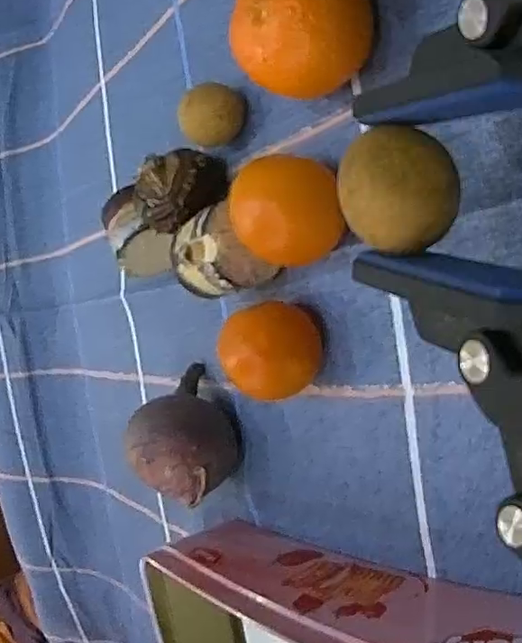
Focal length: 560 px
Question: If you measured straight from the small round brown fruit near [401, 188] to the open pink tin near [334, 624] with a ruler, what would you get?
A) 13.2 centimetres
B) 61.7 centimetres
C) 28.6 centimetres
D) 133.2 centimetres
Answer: A

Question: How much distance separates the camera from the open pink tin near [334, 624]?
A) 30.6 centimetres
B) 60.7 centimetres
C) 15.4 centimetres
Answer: C

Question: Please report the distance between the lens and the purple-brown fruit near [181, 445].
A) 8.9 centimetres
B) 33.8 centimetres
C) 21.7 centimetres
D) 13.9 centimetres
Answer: C

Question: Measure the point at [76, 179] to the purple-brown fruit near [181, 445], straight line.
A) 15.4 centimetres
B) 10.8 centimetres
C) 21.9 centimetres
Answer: C

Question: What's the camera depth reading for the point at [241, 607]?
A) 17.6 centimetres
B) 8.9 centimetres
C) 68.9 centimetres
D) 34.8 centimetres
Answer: A

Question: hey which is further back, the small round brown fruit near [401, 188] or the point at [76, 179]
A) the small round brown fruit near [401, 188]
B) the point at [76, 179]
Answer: B

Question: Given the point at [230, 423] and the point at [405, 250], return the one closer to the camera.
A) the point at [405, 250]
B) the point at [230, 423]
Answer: A

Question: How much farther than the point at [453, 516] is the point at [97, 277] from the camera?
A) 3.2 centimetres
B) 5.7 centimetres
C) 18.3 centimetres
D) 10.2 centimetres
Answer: C

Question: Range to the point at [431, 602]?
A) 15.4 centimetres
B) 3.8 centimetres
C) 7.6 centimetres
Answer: A

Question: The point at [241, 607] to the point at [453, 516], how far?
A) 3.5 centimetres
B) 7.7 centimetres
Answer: B

